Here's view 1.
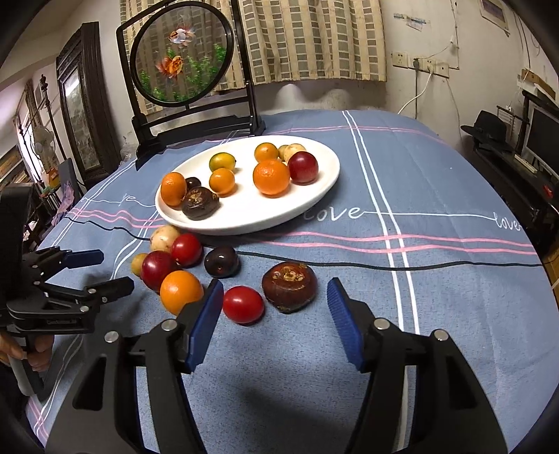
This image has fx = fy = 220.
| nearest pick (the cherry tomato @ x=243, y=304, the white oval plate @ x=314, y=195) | The cherry tomato |
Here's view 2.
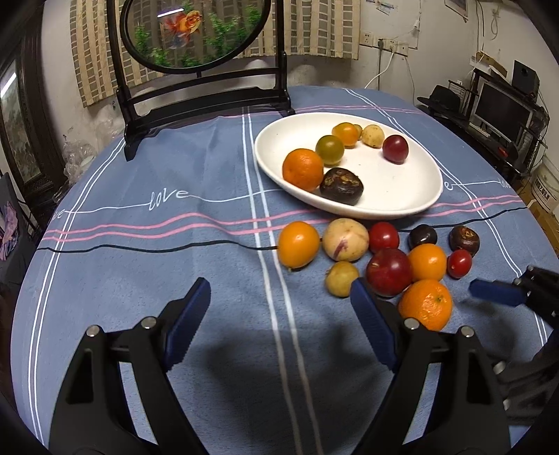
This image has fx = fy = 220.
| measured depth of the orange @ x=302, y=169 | 20 cm |
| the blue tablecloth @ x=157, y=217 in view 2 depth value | 22 cm |
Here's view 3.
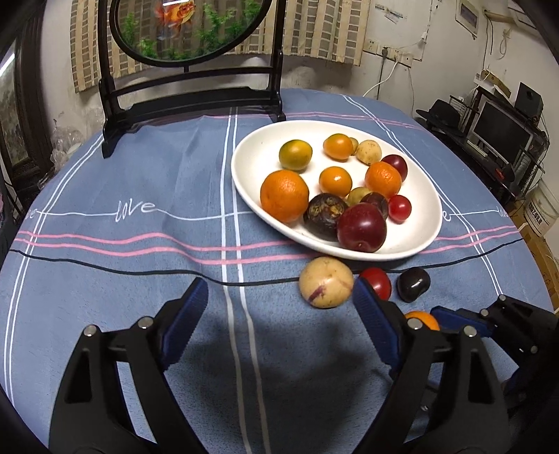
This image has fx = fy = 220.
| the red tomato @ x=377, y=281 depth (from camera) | 14 cm |
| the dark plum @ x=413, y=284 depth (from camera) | 15 cm |
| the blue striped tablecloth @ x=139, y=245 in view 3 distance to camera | 17 cm |
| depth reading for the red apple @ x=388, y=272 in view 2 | 14 cm |
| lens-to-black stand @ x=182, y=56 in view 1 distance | 36 cm |
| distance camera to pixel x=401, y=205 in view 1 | 21 cm |
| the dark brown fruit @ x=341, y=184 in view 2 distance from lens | 21 cm |
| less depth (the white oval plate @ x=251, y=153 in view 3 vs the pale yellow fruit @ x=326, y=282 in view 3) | The pale yellow fruit |
